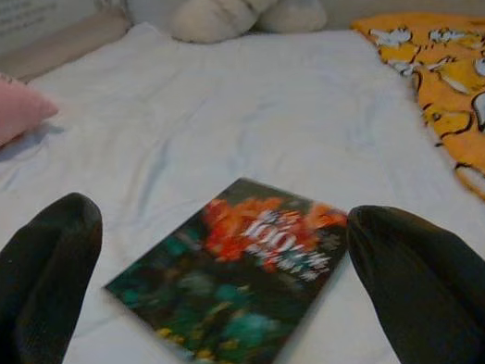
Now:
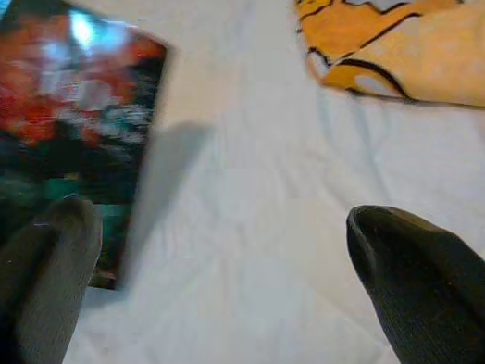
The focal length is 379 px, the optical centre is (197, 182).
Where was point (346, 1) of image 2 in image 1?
[484, 131]
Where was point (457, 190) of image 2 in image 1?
out of view
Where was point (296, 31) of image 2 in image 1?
[435, 145]
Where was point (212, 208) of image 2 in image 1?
hidden
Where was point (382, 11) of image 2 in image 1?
out of view
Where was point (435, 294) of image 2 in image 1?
on the gripper
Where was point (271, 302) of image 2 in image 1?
out of view
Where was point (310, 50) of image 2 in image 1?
[459, 165]
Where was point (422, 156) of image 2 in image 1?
out of view
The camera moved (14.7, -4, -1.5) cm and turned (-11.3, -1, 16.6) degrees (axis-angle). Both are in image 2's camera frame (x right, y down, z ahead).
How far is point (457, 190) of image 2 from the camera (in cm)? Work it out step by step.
Same point in image 1: out of view, so can't triangulate
Depth by eye ≈ 25.2 cm
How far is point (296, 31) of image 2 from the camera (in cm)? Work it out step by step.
Same point in image 1: (435, 145)
Lens distortion: small
Without the rotation = (435, 145) rotated by (11.3, 1, -16.6) degrees = (425, -7)
Parallax in x = 425 - 296 = 129 px
Pixels from centre = 425 - 197 = 228 px
Depth = (focal length · move right - pixels from centre · move ahead) / parallax = (379 · 14.7 - 228 · (-1.5)) / 129 = (5571.3 - (-342)) / 129 = 5913.3 / 129 = 45.8 cm
